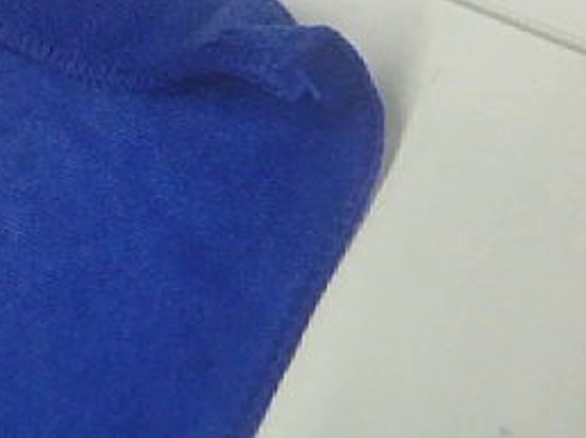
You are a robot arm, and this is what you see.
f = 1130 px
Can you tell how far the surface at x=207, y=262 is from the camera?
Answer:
26.9 cm
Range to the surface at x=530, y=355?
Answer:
26.5 cm
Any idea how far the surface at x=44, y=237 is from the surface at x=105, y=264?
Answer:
1.7 cm
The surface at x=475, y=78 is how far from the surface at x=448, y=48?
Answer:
1.0 cm
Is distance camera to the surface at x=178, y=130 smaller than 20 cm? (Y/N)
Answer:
N
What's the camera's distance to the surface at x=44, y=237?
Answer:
27.1 cm
